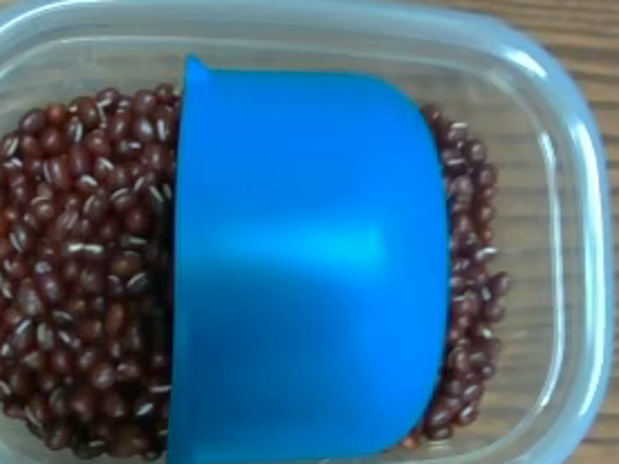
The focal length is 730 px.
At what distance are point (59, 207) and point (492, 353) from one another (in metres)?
0.116

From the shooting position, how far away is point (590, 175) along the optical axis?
0.182 metres

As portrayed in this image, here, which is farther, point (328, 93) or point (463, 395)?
point (463, 395)

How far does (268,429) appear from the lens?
120mm

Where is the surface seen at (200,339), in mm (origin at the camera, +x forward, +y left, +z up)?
(112, 17, -17)

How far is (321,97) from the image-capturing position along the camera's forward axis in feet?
0.443

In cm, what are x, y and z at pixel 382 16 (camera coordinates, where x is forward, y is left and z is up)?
(17.5, -1.6, 4.9)

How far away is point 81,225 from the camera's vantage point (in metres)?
0.169

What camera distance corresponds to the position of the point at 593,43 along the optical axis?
28.2 centimetres

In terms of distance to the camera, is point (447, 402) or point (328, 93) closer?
point (328, 93)

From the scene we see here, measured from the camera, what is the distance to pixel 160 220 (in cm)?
17.3

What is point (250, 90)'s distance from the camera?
0.435ft

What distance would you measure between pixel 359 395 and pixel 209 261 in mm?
34

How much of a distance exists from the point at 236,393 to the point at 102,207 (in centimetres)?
7.5

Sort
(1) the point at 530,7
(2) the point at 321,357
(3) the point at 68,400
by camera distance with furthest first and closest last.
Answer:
(1) the point at 530,7 > (3) the point at 68,400 > (2) the point at 321,357

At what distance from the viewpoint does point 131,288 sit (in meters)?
0.168

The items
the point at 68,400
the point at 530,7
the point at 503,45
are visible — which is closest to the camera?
the point at 68,400

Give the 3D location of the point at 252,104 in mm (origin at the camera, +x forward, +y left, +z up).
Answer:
(129, 10, 22)

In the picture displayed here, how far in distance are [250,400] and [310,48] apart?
0.095m

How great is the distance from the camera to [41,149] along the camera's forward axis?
174 millimetres

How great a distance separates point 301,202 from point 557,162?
0.091 metres

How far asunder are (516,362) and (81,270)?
11.0 centimetres
